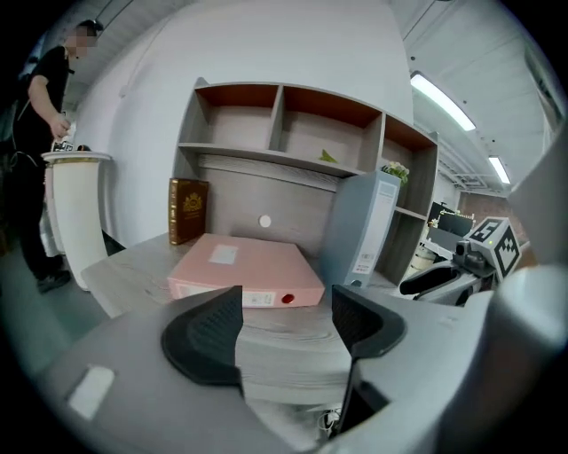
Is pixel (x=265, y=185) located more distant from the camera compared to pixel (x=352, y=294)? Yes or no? Yes.
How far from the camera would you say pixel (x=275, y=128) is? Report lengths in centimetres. Approximately 33.7 cm.
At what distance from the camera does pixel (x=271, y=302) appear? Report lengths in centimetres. Approximately 25.7 cm.
